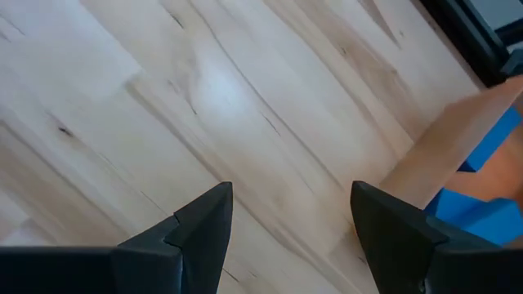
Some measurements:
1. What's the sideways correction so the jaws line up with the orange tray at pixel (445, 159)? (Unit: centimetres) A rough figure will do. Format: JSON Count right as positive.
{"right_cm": 12}
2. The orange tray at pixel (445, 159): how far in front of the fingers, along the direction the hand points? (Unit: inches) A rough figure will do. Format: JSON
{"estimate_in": 3}
